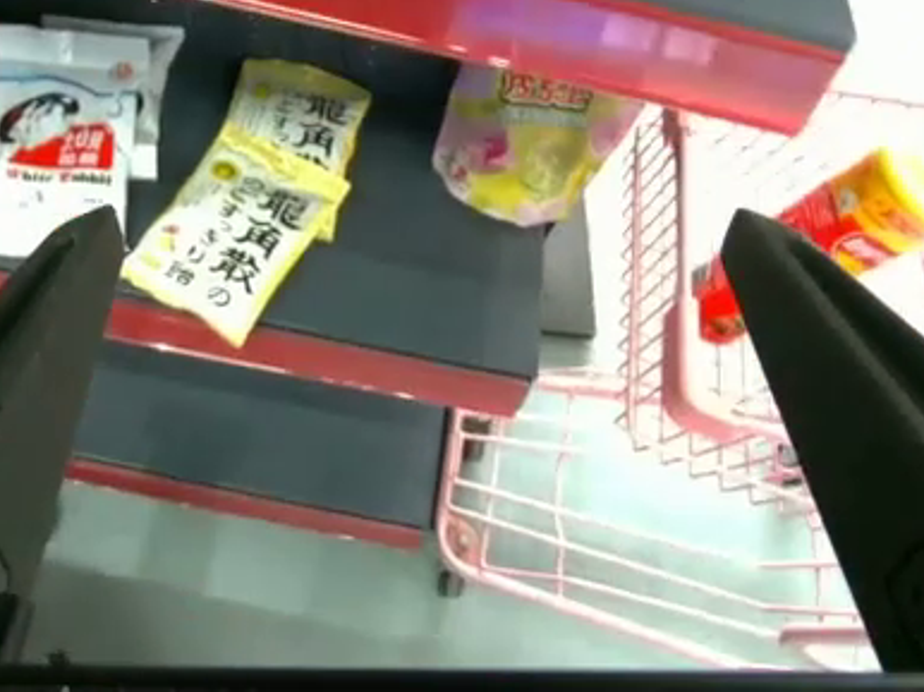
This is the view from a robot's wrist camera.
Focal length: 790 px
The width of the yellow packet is 11.9 cm.
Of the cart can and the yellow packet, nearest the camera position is the cart can.
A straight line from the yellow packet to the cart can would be 45.0 cm long.
